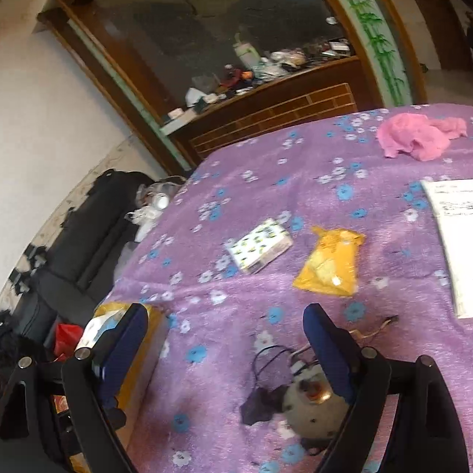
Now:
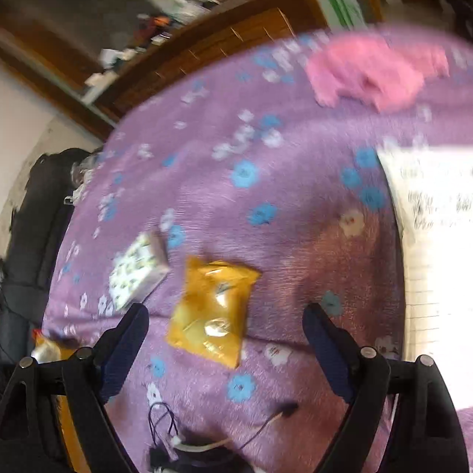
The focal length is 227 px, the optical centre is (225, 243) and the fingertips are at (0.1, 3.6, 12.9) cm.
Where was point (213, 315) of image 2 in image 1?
[341, 256]
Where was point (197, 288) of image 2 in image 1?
[329, 239]
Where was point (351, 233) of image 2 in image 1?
[411, 219]
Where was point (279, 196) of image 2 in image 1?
[368, 204]
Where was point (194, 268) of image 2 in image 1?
[324, 232]
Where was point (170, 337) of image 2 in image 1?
[297, 282]
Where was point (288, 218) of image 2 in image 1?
[375, 214]
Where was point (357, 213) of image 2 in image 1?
[413, 210]
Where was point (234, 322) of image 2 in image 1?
[352, 265]
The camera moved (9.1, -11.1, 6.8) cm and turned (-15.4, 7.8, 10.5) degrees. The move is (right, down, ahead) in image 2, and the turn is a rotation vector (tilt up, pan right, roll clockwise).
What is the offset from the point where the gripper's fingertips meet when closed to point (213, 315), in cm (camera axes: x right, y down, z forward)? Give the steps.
In image 1: (341, 256)
Lens distortion: noticeable, but triangulation still works here
Corrected for the turn = (341, 256) rotated by (15.4, -7.8, -10.5) degrees = (302, 177)
Shift in y = 177 - 315 = -138 px
Pixels from centre = 177 - 243 = -66 px
Depth = (focal length * move down - pixels from centre * move ahead) / shift = (227 * (-11.1) - (-66) * 6.8) / (-138) = (-2519.7 - (-448.8)) / (-138) = -2070.9 / (-138) = 15.0 cm
Right of the camera ≈ -0.9 cm
Down from the camera ≈ 4.9 cm
From the fingertips = (right, down, depth) - fingertips = (-0.9, 4.9, 15.0) - (0.1, 3.6, 12.9) = (-1.0, 1.3, 2.1) cm
Between the fingers? no
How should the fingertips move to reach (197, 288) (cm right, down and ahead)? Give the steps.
In image 1: (329, 239)
Lens distortion: small
Corrected for the turn = (329, 239) rotated by (15.4, -7.8, -10.5) degrees = (290, 162)
Shift in y = 162 - 288 = -126 px
Pixels from centre = 162 - 243 = -81 px
Depth = (focal length * move down - pixels from centre * move ahead) / shift = (227 * (-11.1) - (-81) * 6.8) / (-126) = (-2519.7 - (-550.8)) / (-126) = -1968.9 / (-126) = 15.6 cm
Right of the camera = (x - centre x) * depth / focal length = (197 - 225) * 15.6 / 227 = -1.9 cm
Down from the camera = (y - centre y) * depth / focal length = (288 - 243) * 15.6 / 227 = 3.1 cm
From the fingertips = (right, down, depth) - fingertips = (-1.9, 3.1, 15.6) - (0.1, 3.6, 12.9) = (-2.0, -0.5, 2.7) cm
Between the fingers? no
